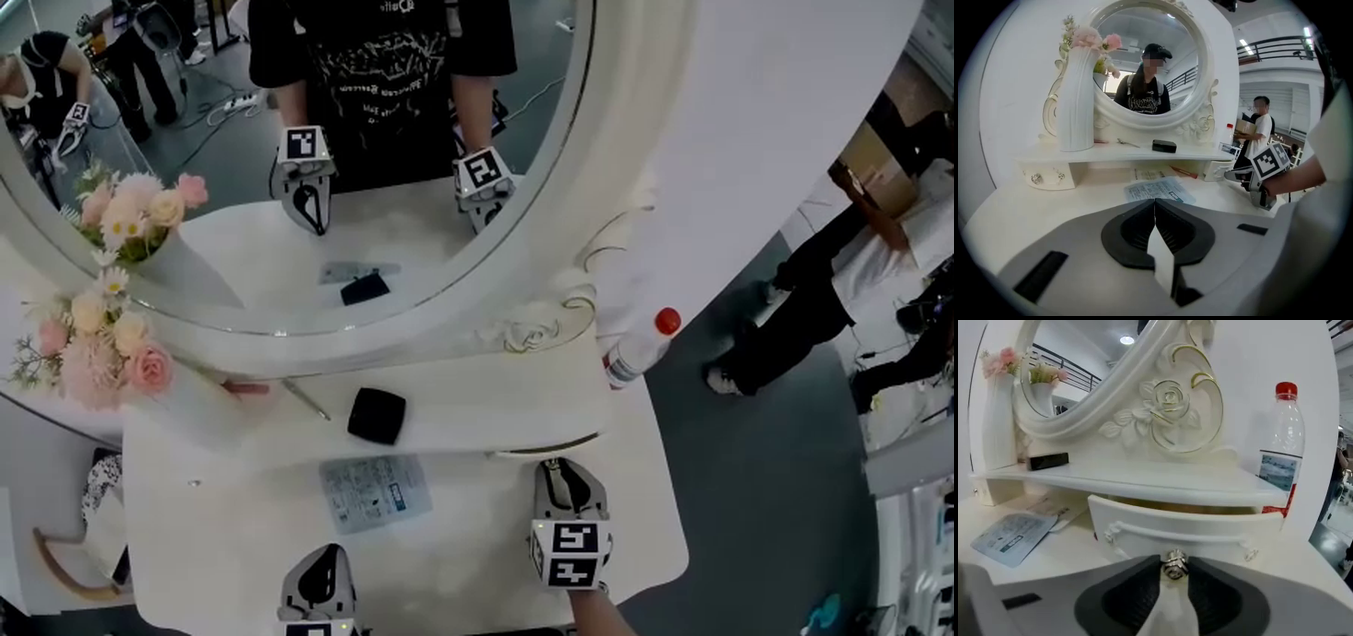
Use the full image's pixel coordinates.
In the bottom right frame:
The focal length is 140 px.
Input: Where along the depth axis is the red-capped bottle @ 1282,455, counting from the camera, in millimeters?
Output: Somewhere near 130 mm.
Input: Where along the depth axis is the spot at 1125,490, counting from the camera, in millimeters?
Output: Somewhere near 115 mm.
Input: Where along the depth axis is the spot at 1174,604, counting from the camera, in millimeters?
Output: Somewhere near 100 mm.
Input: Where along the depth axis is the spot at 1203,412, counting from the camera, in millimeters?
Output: Somewhere near 193 mm.
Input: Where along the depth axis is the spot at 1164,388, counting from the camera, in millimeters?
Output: Somewhere near 195 mm.
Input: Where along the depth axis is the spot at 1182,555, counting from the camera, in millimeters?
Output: Somewhere near 102 mm.
